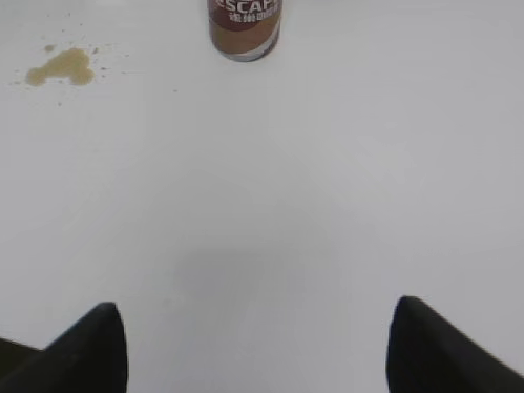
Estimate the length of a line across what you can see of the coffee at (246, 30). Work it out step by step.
Real size ~ 5.4 cm
Edges: (209, 30), (279, 30)
Apparent size = 279 - 209 = 70 px
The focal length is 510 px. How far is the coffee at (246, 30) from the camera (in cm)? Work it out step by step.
Distance = focal length * real size / apparent size = 510 * 5.4 / 70 = 39.3 cm
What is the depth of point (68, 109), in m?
0.391
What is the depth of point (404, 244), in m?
0.358
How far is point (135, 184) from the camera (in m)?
0.369
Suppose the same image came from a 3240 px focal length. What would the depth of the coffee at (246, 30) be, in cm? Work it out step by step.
Distance = focal length * real size / apparent size = 3240 * 5.4 / 70 = 249.9 cm
